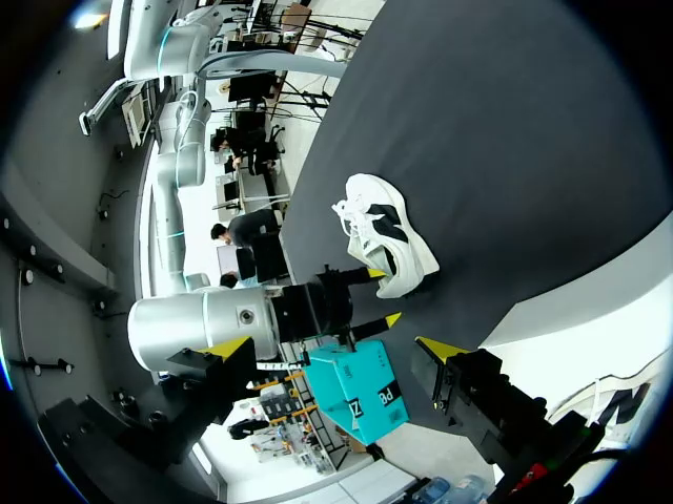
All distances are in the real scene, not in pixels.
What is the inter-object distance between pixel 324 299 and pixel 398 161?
327 mm

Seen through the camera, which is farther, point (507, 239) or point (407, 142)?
point (407, 142)

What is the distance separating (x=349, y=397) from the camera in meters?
0.485

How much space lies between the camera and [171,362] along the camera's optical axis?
0.056 meters

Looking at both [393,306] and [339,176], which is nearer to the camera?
[393,306]

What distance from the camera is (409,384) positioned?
0.499 meters

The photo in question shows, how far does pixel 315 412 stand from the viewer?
2957 mm

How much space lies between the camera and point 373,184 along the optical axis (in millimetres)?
429

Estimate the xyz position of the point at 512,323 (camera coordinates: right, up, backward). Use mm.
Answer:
(204, -76, -185)

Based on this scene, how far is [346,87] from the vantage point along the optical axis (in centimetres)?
47.5

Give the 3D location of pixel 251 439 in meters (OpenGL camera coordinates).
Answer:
(-1.244, -2.747, -2.324)

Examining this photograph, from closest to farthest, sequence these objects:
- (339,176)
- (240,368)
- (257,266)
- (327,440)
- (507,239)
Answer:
(240,368) → (507,239) → (339,176) → (257,266) → (327,440)

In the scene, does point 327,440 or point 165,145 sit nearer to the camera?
point 327,440

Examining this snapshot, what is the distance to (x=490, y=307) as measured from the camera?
11.39 inches

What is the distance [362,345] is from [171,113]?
18.807 ft

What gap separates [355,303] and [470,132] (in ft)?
1.808

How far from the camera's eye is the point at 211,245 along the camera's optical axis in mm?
3231

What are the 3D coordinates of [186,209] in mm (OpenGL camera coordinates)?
(-2605, 843, -3226)

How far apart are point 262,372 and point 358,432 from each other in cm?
208.1

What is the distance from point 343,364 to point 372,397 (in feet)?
0.432

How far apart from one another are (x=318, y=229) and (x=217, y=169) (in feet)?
13.276

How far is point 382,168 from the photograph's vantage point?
1.484 ft

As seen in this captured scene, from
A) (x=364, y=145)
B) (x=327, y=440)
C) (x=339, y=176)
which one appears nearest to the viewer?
(x=364, y=145)
